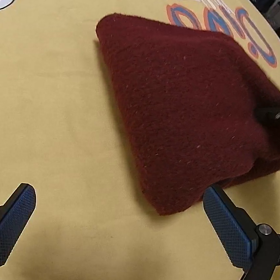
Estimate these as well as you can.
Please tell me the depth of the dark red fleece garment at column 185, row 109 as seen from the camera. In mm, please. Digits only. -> 190
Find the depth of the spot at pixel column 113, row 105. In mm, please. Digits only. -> 225
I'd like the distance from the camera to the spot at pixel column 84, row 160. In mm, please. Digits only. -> 198
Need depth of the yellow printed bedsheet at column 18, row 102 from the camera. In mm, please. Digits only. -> 192
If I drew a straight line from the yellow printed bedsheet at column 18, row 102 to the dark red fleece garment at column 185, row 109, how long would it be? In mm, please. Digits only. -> 181
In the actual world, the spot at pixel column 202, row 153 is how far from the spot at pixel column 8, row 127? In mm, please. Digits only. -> 201
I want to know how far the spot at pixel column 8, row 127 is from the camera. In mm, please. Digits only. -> 181
